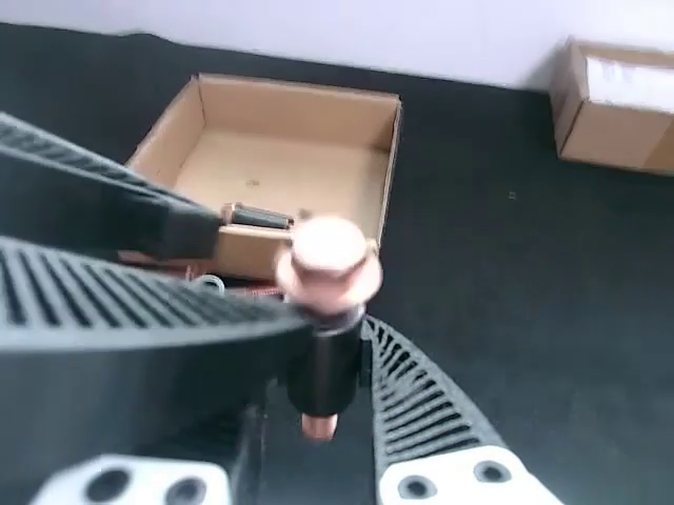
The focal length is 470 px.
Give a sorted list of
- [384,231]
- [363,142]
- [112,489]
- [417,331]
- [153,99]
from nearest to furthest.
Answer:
[112,489] < [417,331] < [384,231] < [363,142] < [153,99]

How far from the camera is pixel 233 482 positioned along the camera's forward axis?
0.252 ft

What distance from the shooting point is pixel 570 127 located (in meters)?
0.357

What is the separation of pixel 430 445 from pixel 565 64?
414 mm

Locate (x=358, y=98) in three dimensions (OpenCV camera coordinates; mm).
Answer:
(8, -112, 344)

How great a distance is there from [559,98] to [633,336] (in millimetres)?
223

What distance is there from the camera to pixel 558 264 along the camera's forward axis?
303mm

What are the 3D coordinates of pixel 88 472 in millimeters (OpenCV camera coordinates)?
(-39, 33, 71)

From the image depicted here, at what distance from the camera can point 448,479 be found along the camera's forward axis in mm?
76

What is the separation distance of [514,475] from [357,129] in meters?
0.311

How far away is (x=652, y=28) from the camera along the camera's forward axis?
40.5 cm

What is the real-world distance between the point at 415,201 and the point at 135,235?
9.65 inches

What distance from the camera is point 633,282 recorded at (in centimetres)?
29.5

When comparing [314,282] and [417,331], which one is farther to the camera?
[417,331]

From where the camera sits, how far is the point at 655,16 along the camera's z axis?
40.0 centimetres

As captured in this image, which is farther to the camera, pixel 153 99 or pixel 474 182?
pixel 153 99

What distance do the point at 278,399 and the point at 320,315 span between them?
137 millimetres

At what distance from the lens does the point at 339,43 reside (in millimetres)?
460

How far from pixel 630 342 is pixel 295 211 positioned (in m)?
0.217

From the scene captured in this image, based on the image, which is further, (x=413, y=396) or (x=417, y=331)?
(x=417, y=331)

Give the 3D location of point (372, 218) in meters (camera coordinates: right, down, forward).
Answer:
(0.017, -0.024, 0.324)

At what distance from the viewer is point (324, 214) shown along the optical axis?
32.6 centimetres

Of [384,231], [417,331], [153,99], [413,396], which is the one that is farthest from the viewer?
[153,99]
